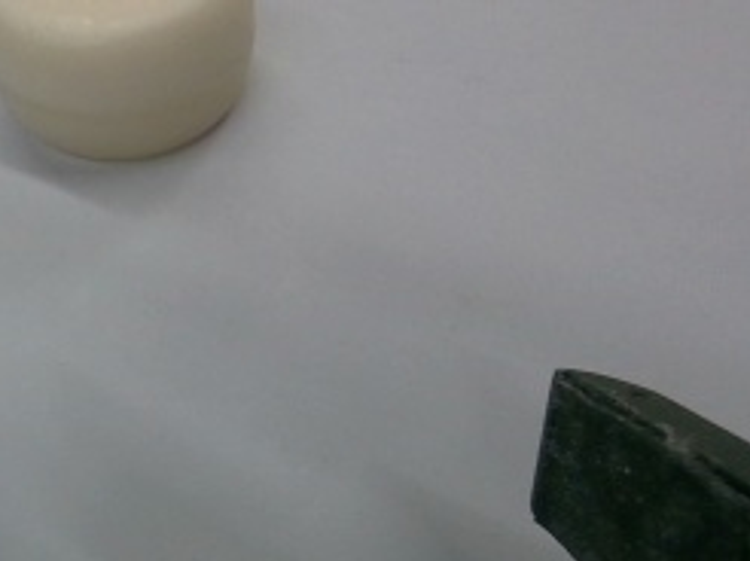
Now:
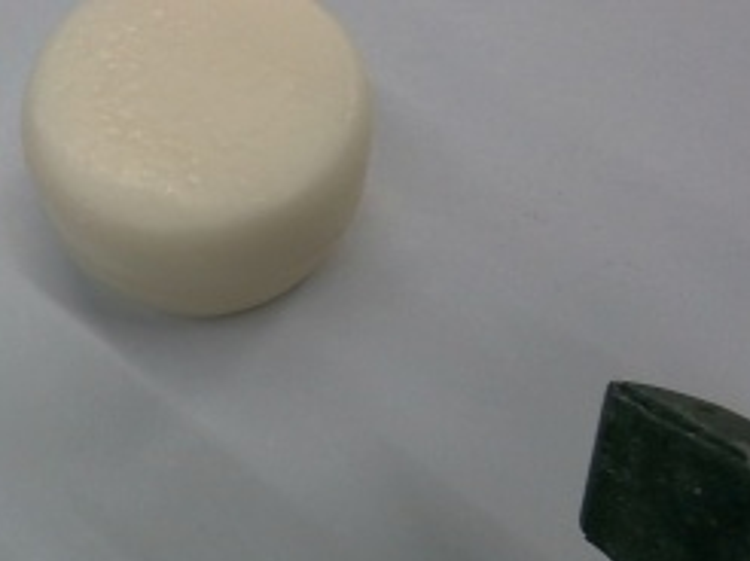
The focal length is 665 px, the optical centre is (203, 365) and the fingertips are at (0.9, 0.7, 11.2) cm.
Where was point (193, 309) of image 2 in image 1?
[131, 146]
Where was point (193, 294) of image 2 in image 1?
[128, 119]
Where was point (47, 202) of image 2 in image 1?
out of view
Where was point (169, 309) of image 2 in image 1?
[110, 153]
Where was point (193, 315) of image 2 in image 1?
[132, 156]
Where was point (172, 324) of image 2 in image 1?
[114, 171]
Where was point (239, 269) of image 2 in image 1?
[163, 84]
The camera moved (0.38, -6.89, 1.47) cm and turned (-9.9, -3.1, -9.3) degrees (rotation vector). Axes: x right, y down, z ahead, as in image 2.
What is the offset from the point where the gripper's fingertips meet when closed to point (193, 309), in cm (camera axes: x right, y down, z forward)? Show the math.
Match in image 1: (131, 146)
Lens distortion: small
With the camera's turn undone = (131, 146) rotated by (9.9, 3.1, 9.3) degrees = (212, 4)
Shift in y = 4 − 309 = -305 px
Pixels from centre = 4 − 365 = -361 px
Depth = (focal length × move down − pixels from centre × move ahead) / shift = (665 × (-6.89) − (-361) × 1.47) / (-305) = (-4581.85 − (-530.67)) / (-305) = -4051.18 / (-305) = 13.3 cm
Right of the camera = (x − centre x) × depth / focal length = (193 − 203) × 13.3 / 665 = -0.2 cm
Down from the camera = (y − centre y) × depth / focal length = (309 − 365) × 13.3 / 665 = -1.1 cm
Offset = (right, down, depth) − fingertips = (-0.2, -1.1, 13.3) − (0.9, 0.7, 11.2) = (-1.1, -1.8, 2.1) cm
Would the fingertips close on that exact spot? no
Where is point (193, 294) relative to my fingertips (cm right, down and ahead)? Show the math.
Match in image 1: (128, 119)
Lens distortion: small
With the camera's turn undone = (128, 119) rotated by (9.9, 3.1, 9.3) degrees = (213, -28)
Shift in y = -28 − 294 = -322 px
Pixels from centre = -28 − 365 = -393 px
Depth = (focal length × move down − pixels from centre × move ahead) / shift = (665 × (-6.89) − (-393) × 1.47) / (-322) = (-4581.85 − (-577.71)) / (-322) = -4004.14 / (-322) = 12.4 cm
Right of the camera = (x − centre x) × depth / focal length = (193 − 203) × 12.4 / 665 = -0.2 cm
Down from the camera = (y − centre y) × depth / focal length = (294 − 365) × 12.4 / 665 = -1.3 cm
Offset = (right, down, depth) − fingertips = (-0.2, -1.3, 12.4) − (0.9, 0.7, 11.2) = (-1.1, -2.0, 1.2) cm
Would the fingertips close on that exact spot? no
